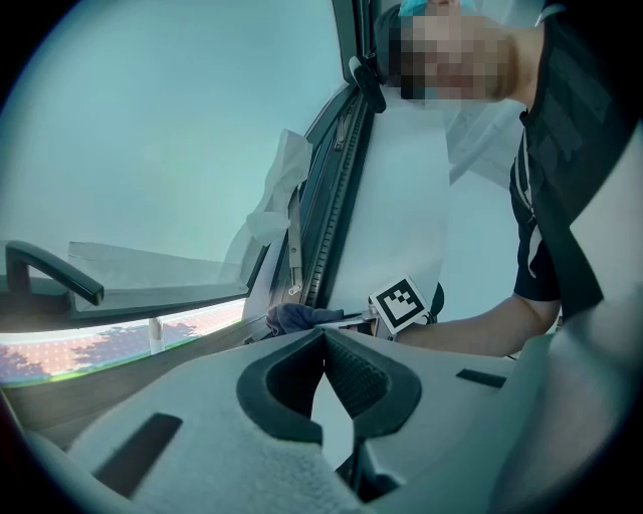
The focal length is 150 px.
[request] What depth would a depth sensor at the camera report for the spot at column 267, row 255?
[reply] ~38.1 centimetres.
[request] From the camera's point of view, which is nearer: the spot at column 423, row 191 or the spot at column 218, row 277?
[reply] The spot at column 218, row 277.
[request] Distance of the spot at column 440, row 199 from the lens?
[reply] ~33.1 centimetres.
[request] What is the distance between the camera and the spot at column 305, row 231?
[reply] ~35.8 centimetres.
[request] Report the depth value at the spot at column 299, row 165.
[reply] ~31.0 centimetres.
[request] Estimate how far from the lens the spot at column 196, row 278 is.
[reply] ~24.1 centimetres.
